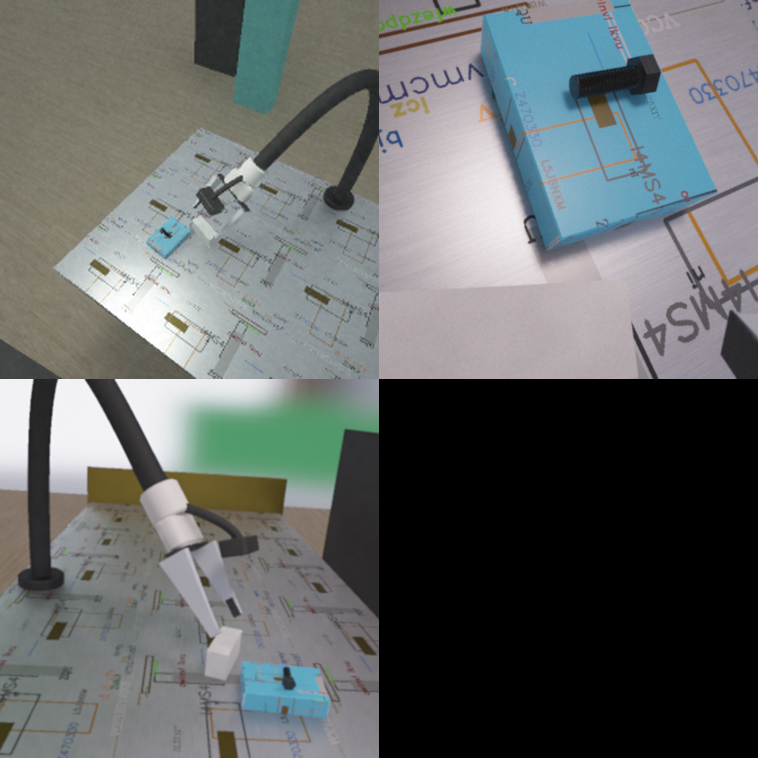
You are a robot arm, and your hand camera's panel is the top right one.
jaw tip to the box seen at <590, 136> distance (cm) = 9.1
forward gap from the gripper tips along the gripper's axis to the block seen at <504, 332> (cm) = 1.9
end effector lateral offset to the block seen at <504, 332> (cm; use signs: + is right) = -0.6
